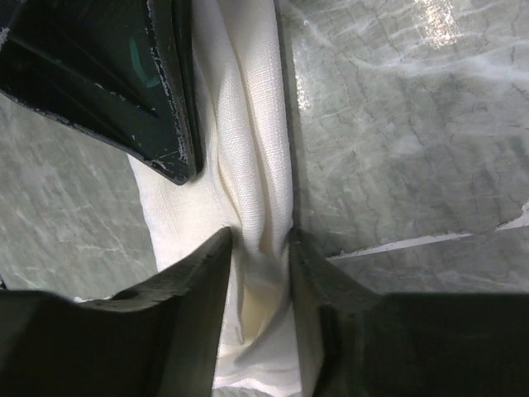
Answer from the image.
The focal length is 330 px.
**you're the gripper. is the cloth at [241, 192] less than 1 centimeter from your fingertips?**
no

